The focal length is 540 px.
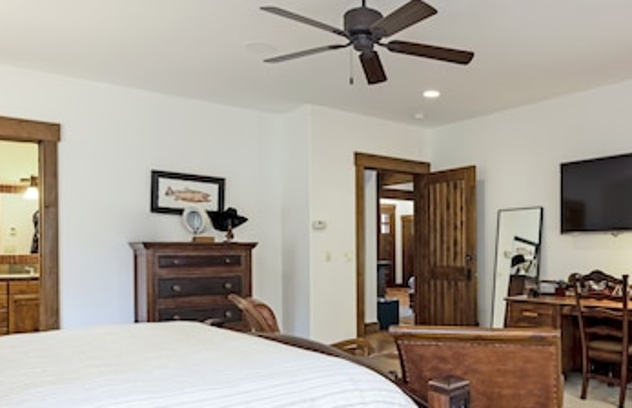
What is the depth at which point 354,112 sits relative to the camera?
18.9 feet

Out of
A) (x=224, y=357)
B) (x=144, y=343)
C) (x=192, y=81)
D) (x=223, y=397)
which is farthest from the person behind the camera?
(x=192, y=81)

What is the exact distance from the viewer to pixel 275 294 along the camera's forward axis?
19.0 ft

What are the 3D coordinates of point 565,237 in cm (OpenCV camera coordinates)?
(239, 32, 490)

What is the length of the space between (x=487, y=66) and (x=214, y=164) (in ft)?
9.17

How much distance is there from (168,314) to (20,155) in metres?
3.36

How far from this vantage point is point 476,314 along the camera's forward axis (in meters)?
5.57

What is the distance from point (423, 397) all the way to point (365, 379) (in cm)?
37

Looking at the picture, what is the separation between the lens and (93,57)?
4462 mm

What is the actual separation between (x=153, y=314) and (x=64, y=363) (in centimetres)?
288

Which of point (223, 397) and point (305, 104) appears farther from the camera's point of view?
point (305, 104)

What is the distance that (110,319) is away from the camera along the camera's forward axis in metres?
4.97

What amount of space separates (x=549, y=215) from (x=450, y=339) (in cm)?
372

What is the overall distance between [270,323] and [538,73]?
10.0 feet

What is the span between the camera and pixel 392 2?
325 centimetres

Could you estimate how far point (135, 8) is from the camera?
11.7 feet

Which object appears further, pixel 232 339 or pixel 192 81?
pixel 192 81

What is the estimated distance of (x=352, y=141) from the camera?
5792mm

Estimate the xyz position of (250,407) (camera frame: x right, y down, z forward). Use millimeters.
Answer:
(-157, 503, 1339)

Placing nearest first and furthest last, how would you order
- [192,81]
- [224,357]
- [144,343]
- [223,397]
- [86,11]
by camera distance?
1. [223,397]
2. [224,357]
3. [144,343]
4. [86,11]
5. [192,81]

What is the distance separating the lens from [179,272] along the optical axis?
15.7 feet

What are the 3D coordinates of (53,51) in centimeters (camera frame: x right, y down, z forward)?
(-182, -105, 439)

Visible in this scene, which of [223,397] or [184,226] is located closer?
[223,397]
